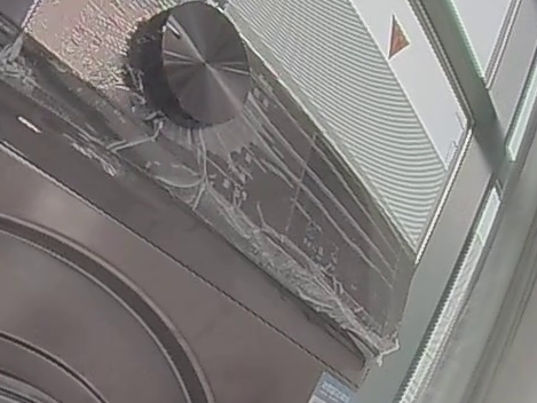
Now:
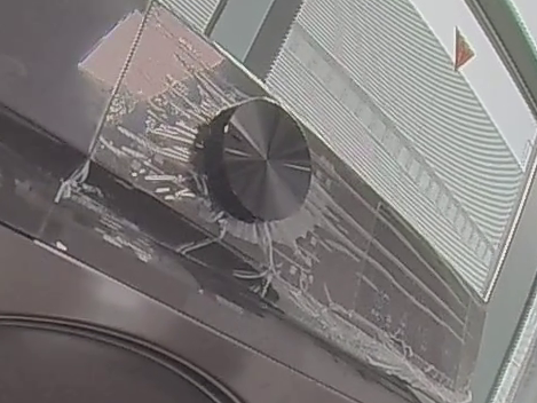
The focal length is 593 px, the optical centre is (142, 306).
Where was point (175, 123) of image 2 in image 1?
[114, 14]
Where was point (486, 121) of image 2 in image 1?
[411, 116]
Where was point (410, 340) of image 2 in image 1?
[341, 276]
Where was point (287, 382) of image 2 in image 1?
[215, 306]
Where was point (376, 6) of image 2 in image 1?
out of view
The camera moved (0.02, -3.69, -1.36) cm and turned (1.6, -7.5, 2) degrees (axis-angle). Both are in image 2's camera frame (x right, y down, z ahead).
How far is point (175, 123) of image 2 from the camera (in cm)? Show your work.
Same point in image 1: (114, 14)
Lens distortion: too large to triangulate
Depth ≈ 25.6 cm
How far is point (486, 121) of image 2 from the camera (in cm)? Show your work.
Same point in image 1: (411, 116)
Lens distortion: too large to triangulate
Depth ≈ 171.5 cm
